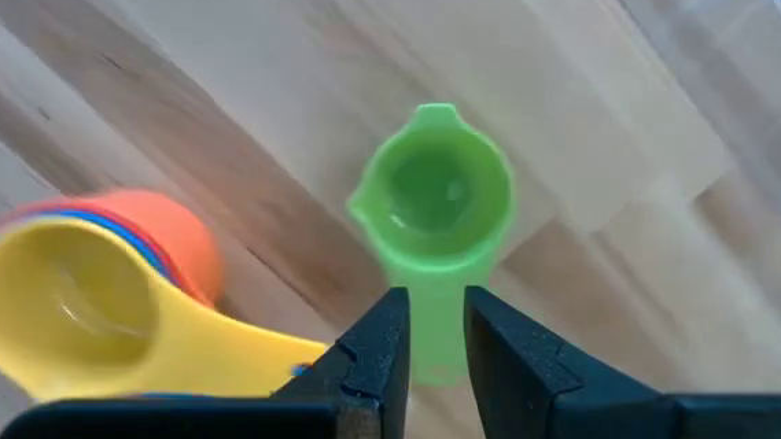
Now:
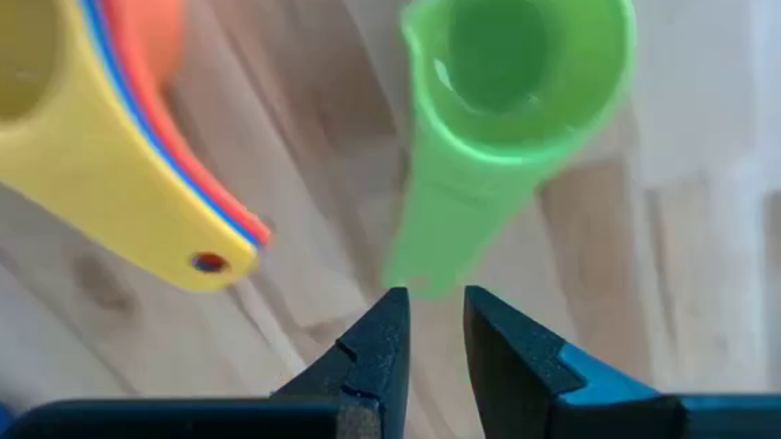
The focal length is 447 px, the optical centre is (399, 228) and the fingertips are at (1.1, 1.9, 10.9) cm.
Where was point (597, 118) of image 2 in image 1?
[509, 212]
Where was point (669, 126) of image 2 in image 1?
[582, 185]
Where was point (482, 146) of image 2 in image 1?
[442, 259]
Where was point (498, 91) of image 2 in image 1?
[443, 215]
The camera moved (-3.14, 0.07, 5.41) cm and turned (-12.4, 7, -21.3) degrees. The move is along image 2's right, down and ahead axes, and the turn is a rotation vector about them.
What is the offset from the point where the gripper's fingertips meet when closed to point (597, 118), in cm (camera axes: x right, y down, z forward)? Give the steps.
Match in image 1: (509, 212)
Lens distortion: small
Corrected for the turn = (509, 212) rotated by (12.4, -7, 21.3) degrees = (471, 148)
Shift in x = 471 - 597 = -126 px
Pixels from centre = 471 - 399 = 72 px
Depth = (focal length * move right - pixels from centre * move ahead) / shift = (447 * (-3.14) - 72 * 5.41) / (-126) = (-1403.58 - 389.52) / (-126) = -1793.1 / (-126) = 14.2 cm
Right of the camera = (x - centre x) * depth / focal length = (597 - 399) * 14.2 / 447 = 6.3 cm
Down from the camera = (y - centre y) * depth / focal length = (118 - 228) * 14.2 / 447 = -3.5 cm
Offset = (right, down, depth) - fingertips = (6.3, -3.5, 14.2) - (1.1, 1.9, 10.9) = (5.2, -5.4, 3.3) cm
Between the fingers? no
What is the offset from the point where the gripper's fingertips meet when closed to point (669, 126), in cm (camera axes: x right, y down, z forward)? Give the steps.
Match in image 1: (582, 185)
Lens distortion: small
Corrected for the turn = (582, 185) rotated by (12.4, -7, 21.3) degrees = (547, 150)
Shift in x = 547 - 669 = -122 px
Pixels from centre = 547 - 399 = 148 px
Depth = (focal length * move right - pixels from centre * move ahead) / shift = (447 * (-3.14) - 148 * 5.41) / (-122) = (-1403.58 - 800.68) / (-122) = -2204.26 / (-122) = 18.1 cm
Right of the camera ≈ 11.1 cm
Down from the camera ≈ -4.2 cm
Offset = (right, down, depth) - fingertips = (11.1, -4.2, 18.1) - (1.1, 1.9, 10.9) = (10.0, -6.1, 7.2) cm
Between the fingers? no
